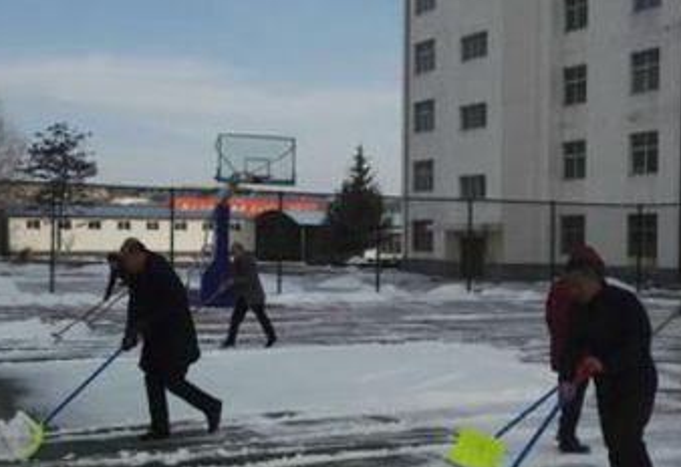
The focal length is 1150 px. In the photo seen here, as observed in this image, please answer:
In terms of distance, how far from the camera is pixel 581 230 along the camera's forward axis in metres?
47.0

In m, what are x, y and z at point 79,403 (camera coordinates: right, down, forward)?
(-2.47, 1.61, 10.79)

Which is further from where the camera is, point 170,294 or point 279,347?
point 279,347

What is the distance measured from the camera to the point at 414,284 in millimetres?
41698

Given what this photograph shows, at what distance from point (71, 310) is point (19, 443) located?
15262 millimetres

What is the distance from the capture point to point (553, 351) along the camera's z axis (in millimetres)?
9582

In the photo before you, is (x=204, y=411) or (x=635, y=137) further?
(x=635, y=137)

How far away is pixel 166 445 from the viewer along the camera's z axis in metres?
8.90

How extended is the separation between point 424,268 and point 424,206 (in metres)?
3.00

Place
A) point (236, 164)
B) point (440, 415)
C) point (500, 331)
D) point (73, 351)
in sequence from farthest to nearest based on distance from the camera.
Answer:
point (236, 164) > point (500, 331) > point (73, 351) > point (440, 415)

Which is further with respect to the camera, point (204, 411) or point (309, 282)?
point (309, 282)

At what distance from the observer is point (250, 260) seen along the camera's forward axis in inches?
664

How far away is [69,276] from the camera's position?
135ft

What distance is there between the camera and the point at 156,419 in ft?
30.0

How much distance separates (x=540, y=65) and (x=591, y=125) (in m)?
4.07

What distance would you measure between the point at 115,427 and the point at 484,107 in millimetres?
43071

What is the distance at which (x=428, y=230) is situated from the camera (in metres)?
55.0

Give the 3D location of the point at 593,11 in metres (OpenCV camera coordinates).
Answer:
(10.18, -9.00, 47.12)

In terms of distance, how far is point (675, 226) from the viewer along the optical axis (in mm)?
41906

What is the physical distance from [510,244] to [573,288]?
4237 cm

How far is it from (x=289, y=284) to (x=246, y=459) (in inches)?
1120

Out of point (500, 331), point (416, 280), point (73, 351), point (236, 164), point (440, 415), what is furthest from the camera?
point (416, 280)

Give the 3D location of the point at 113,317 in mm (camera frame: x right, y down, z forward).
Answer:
(-4304, 1592, 21667)
